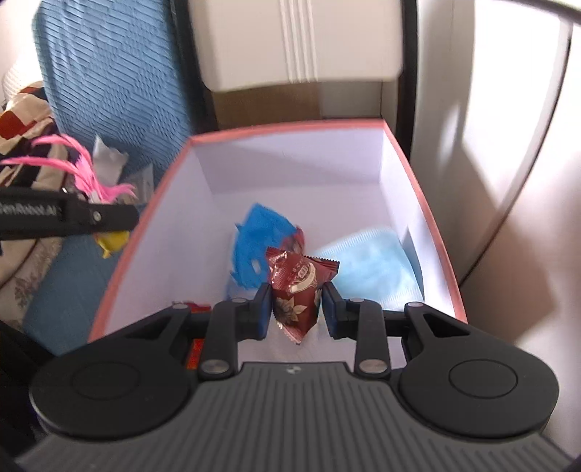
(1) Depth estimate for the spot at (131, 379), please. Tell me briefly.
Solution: Measured from the camera, the spot at (131, 379) is 4.5cm away.
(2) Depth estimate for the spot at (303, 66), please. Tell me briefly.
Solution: Measured from the camera, the spot at (303, 66) is 33.4cm away.
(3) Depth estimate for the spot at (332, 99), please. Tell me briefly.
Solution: Measured from the camera, the spot at (332, 99) is 120.4cm away.
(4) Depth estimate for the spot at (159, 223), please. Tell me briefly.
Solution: Measured from the camera, the spot at (159, 223) is 30.1cm away.
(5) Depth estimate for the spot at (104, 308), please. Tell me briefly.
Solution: Measured from the camera, the spot at (104, 308) is 19.7cm away.
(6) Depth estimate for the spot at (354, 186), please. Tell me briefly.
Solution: Measured from the camera, the spot at (354, 186) is 44.2cm away.
